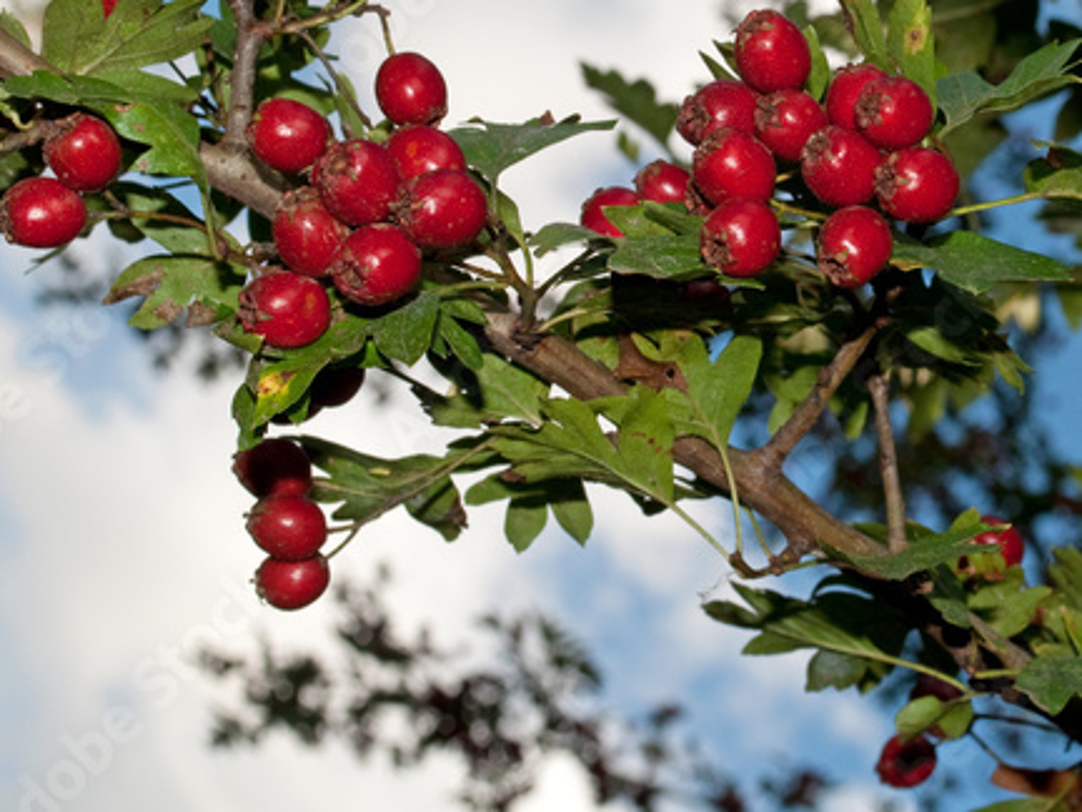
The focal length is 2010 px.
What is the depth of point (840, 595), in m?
0.279
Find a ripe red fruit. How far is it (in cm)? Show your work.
Position in the image: (306, 234)
Edge pixels: (294, 191), (321, 276)
Size in pixels = √((321 − 294)² + (276 − 191)²) = 89 px
True size ≈ 1.0 cm
Depth = focal length × true size ÷ size in pixels = 2010 × 1.0 ÷ 89 = 22.6 cm
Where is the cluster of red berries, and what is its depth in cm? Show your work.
Position in the image: (797, 151)
Edge pixels: (587, 201), (948, 156)
Size in pixels = √((948 − 587)² + (201 − 156)²) = 364 px
True size ≈ 4.2 cm
Depth = focal length × true size ÷ size in pixels = 2010 × 4.2 ÷ 364 = 23.2 cm
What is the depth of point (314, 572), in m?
0.266
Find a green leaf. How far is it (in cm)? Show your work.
Position in the image: (517, 141)
Edge pixels: (464, 154), (614, 121)
Size in pixels = √((614 − 464)² + (154 − 121)²) = 154 px
True size ≈ 2.0 cm
Depth = focal length × true size ÷ size in pixels = 2010 × 2.0 ÷ 154 = 26.1 cm
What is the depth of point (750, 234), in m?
0.226
